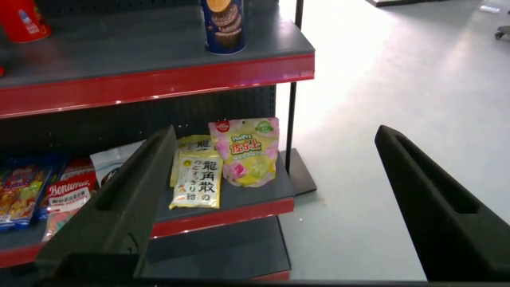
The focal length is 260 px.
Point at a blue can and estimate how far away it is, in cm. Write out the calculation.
Pixel: (223, 23)
Endpoints: (205, 27), (243, 26)
Size in pixels = √((243 − 205)² + (27 − 26)²) = 38 px
Physical size ≈ 5.6 cm
Depth = focal length × physical size / size in pixels = 260 × 5.6 / 38 = 38.3 cm
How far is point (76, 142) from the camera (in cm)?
82.4
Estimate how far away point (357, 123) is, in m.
1.768
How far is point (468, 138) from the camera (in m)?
1.689
